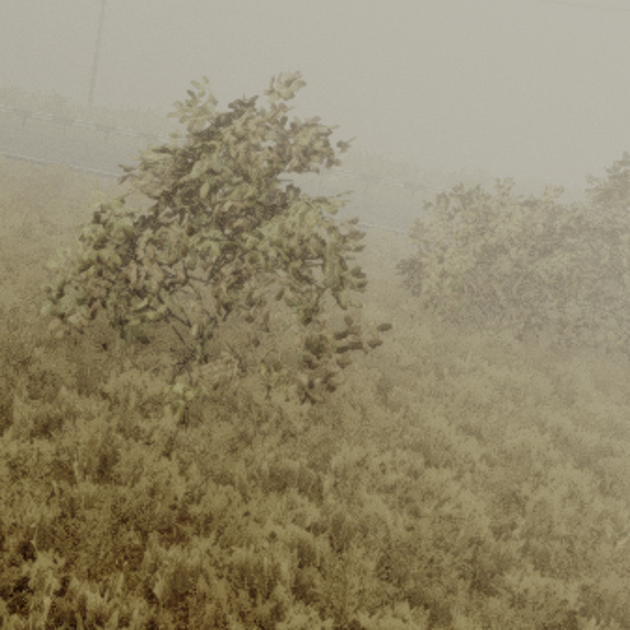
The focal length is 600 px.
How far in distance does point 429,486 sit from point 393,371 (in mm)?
2971

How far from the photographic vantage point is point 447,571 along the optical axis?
5310 millimetres

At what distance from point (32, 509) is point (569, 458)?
18.7ft

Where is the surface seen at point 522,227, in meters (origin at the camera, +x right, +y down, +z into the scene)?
(3.42, -1.54, 10.82)

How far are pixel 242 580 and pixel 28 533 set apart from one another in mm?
1721

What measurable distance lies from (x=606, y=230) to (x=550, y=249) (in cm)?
141

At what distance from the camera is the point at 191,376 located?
265 inches

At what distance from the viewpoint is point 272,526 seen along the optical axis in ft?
16.7

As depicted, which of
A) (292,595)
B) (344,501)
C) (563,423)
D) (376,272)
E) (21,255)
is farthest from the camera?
(376,272)

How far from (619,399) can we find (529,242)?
3.06 m

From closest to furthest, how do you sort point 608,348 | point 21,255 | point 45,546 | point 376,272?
point 45,546 → point 21,255 → point 608,348 → point 376,272

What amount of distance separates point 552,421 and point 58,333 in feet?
20.4

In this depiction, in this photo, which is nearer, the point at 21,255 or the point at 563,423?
the point at 563,423

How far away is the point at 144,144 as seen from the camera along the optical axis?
27352 mm

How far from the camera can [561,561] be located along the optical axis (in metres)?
6.14

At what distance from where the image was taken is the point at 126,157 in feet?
72.6

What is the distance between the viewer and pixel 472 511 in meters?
5.70

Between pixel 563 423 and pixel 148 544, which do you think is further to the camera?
pixel 563 423

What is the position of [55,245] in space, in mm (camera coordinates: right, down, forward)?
(-5111, -1363, 11013)

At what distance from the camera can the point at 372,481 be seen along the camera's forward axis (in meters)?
6.19

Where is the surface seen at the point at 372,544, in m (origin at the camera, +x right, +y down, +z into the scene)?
(0.43, 1.88, 5.24)

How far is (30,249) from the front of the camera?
10.4 metres

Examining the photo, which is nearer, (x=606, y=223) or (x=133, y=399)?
(x=133, y=399)
